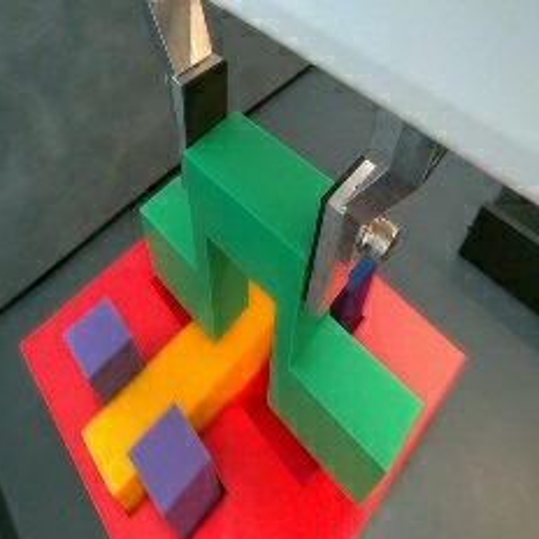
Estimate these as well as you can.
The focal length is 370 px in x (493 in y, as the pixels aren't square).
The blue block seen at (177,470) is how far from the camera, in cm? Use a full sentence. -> The range from the camera to the blue block seen at (177,470) is 17.1 cm.
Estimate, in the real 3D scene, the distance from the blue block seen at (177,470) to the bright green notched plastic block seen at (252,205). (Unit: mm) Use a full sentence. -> The segment joining the blue block seen at (177,470) and the bright green notched plastic block seen at (252,205) has a length of 99 mm.
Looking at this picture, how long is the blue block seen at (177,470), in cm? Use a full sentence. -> Lengthwise, the blue block seen at (177,470) comes in at around 5.7 cm.
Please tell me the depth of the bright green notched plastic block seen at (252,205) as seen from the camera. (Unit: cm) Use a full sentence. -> The bright green notched plastic block seen at (252,205) sits 13.7 cm from the camera.
